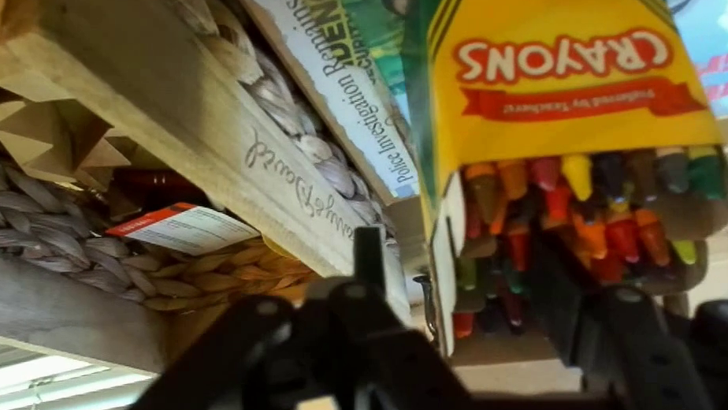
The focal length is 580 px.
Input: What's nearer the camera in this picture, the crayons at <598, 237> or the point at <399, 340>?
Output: the point at <399, 340>
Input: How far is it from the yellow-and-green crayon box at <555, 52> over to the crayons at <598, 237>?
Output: approximately 5.3 cm
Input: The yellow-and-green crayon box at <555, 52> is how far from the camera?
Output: approximately 16.4 cm
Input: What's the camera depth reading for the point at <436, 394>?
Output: approximately 8.8 cm
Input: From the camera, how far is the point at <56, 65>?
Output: approximately 12.9 cm
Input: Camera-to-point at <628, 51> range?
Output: approximately 16.2 cm
